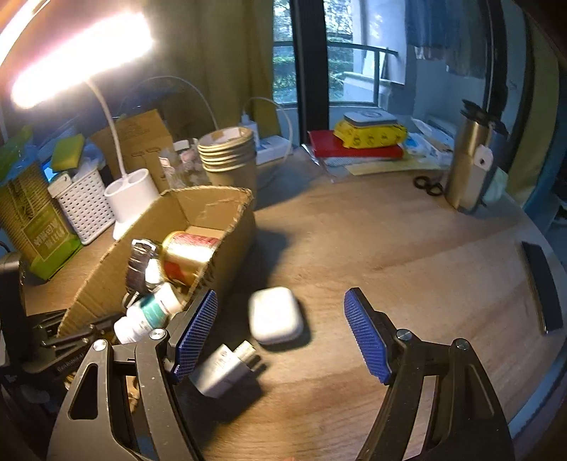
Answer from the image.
depth reading for the spot at pixel (139,141) ... 28.1 centimetres.
camera-to-spot at pixel (459,209) distance ... 26.4 centimetres.
which farther the spot at pixel (110,293) or the spot at pixel (414,192) ... The spot at pixel (414,192).
depth reading for the spot at pixel (206,164) ... 24.7 centimetres.
depth at the spot at pixel (251,219) ... 23.6 centimetres.
